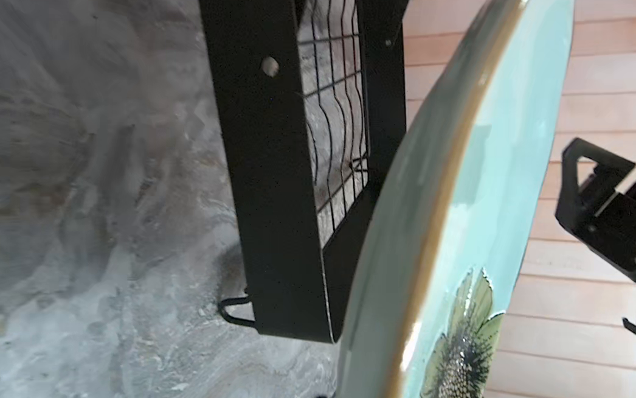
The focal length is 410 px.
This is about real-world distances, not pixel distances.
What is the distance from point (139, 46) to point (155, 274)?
105 millimetres

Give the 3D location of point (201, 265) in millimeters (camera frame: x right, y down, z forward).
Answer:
(-68, 36, 250)

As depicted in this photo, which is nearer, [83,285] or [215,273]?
[83,285]

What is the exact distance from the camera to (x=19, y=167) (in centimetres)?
15.5

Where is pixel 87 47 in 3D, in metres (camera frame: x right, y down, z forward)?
(-0.095, -0.059, 0.177)

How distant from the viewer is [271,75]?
19.6 centimetres

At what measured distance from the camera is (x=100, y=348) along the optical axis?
0.624 ft

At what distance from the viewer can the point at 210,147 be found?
0.25 meters

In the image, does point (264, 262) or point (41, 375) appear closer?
point (41, 375)

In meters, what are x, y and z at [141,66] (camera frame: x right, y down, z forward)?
(-0.084, -0.060, 0.202)

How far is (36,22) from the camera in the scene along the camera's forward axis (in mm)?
157

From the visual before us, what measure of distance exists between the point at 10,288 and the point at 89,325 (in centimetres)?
3.8

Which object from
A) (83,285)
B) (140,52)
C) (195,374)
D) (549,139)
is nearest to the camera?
(549,139)

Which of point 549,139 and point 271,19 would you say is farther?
point 271,19

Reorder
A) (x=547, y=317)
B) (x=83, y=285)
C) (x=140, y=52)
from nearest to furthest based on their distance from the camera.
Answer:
(x=83, y=285) < (x=140, y=52) < (x=547, y=317)

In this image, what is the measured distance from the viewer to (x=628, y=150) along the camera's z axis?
69.8cm

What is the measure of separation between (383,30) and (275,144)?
28.7 centimetres

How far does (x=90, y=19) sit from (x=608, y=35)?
2.748 feet

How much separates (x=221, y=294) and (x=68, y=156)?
0.13m

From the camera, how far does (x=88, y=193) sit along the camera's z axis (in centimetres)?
18.0

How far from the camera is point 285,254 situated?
0.752ft

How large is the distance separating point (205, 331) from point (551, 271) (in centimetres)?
72.0

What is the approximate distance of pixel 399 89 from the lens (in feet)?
1.48
